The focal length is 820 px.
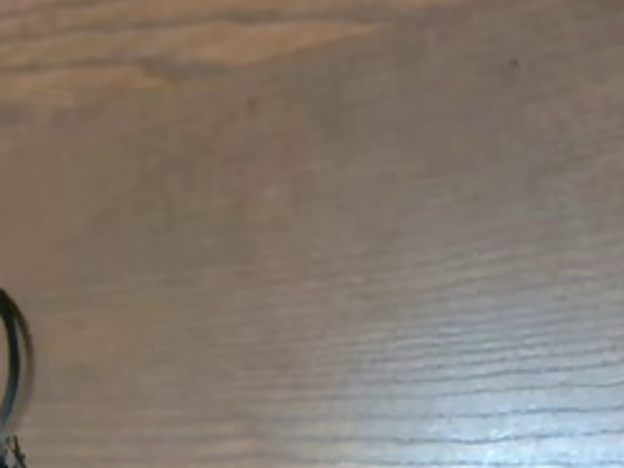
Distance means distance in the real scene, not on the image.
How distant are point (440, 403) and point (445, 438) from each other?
0.52 inches

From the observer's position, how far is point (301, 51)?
1.043 ft

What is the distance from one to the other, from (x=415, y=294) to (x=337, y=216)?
4.3 cm

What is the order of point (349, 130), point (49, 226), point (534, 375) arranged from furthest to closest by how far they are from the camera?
point (49, 226) → point (349, 130) → point (534, 375)

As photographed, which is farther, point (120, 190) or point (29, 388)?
point (29, 388)

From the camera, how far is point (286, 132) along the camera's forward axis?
32.2 cm

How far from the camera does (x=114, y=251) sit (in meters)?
0.356

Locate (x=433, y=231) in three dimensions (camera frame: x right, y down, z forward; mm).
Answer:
(45, -1, 300)

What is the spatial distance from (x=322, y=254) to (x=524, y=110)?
9.4 centimetres

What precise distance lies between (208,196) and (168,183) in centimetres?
2.0

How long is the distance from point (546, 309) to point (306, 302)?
92 mm

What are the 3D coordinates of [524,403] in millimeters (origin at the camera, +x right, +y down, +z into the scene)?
(76, 61, 289)

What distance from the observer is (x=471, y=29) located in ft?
0.955

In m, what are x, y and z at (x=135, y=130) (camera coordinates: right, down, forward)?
(-0.073, -0.043, 0.349)

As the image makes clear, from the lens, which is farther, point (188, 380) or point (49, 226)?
point (49, 226)

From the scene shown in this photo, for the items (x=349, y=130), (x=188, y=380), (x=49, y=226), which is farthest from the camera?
(x=49, y=226)

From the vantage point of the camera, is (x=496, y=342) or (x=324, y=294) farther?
(x=324, y=294)

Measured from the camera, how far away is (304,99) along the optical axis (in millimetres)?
318

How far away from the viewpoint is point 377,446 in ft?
1.024

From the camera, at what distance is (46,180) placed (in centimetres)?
36.8

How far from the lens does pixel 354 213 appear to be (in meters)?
0.312

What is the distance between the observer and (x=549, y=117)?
0.924 feet

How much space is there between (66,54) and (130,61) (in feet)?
0.106
